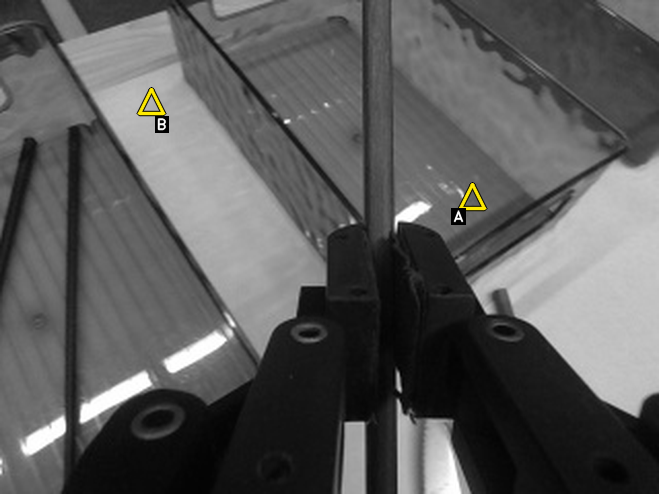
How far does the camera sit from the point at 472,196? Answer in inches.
Roughly 11.9 inches.
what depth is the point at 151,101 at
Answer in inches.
Approximately 12.9 inches.
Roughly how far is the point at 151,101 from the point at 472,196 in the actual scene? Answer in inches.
It's about 9.4 inches.
